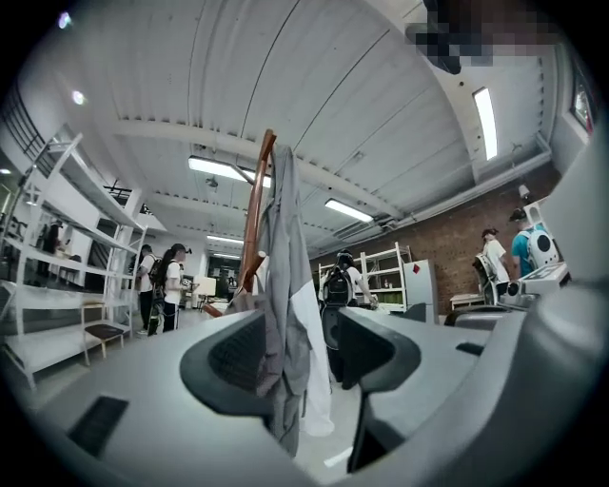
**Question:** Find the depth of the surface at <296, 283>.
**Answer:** 33.8 cm.

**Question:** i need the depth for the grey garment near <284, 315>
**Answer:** 30.0 cm.

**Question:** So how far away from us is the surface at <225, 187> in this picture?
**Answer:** 243.3 cm.

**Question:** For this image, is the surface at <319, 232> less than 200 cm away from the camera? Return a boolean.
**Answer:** False

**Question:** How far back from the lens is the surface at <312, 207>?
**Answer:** 319.7 cm.

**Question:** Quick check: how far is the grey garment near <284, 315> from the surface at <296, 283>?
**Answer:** 7.9 cm.

